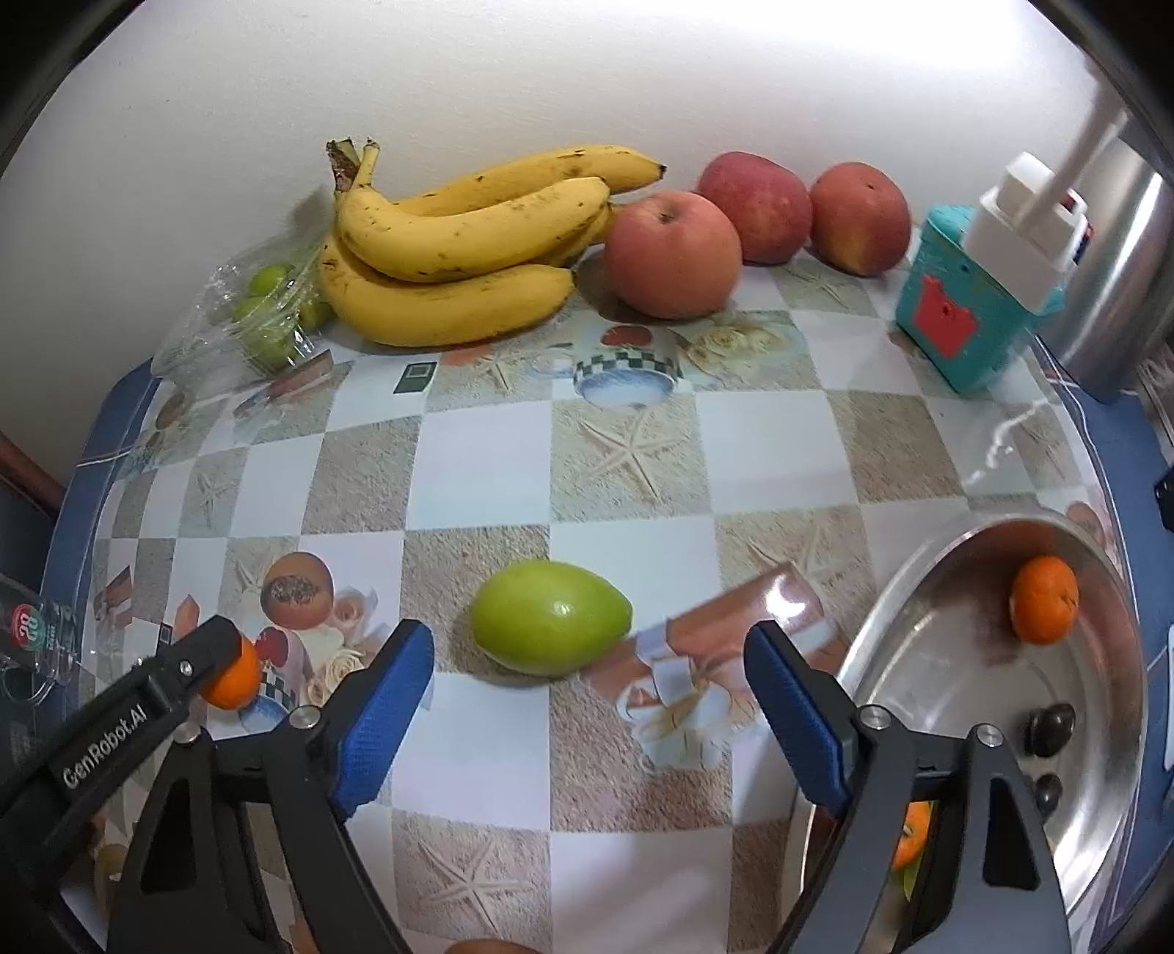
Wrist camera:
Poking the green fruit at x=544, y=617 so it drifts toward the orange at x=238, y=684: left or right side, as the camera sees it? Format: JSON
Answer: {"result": "right"}
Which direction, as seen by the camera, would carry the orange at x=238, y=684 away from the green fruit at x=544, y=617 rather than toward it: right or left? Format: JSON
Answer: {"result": "left"}
